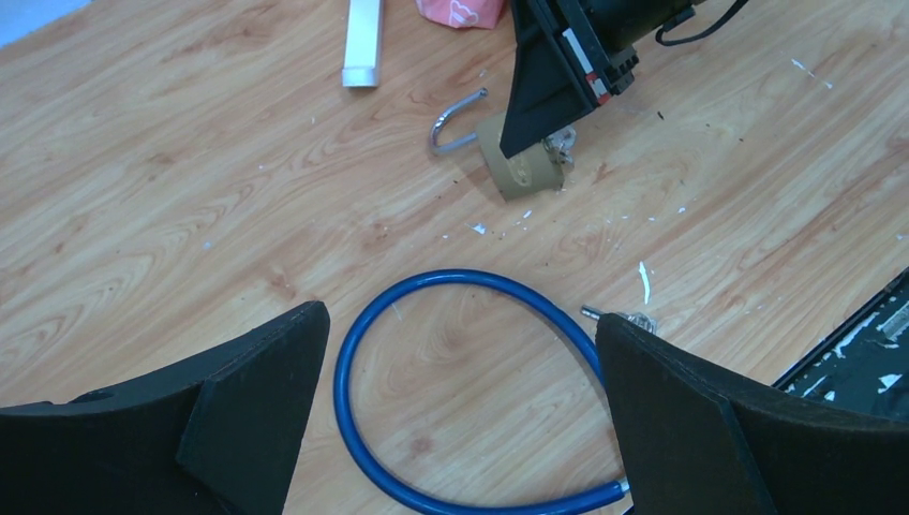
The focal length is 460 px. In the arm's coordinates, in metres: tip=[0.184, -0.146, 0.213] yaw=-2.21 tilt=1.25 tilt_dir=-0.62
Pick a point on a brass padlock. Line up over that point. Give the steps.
Brass padlock: at (528, 174)
Spot straight below the gripper: (484, 391)
Error right in the image ≈ 0.036 m
Error up in the image ≈ 0.159 m
Image right, in the arm's axes = (cos(yaw), sin(yaw)) = (cos(-2.21), sin(-2.21)) = (-0.597, -0.803)
Image up, in the arm's axes = (-sin(yaw), cos(yaw)) = (0.803, -0.597)
Move = error right · image right + error up · image up = 0.036 · (-0.597, -0.803) + 0.159 · (0.803, -0.597) = (0.106, -0.124) m
New position = tip + move = (0.184, -0.146) + (0.106, -0.124) = (0.290, -0.270) m
Length of the move = √(0.106² + (-0.124)²) = 0.163 m
Already lined up (within 0.02 m)? 0.163 ≥ 0.02, so no
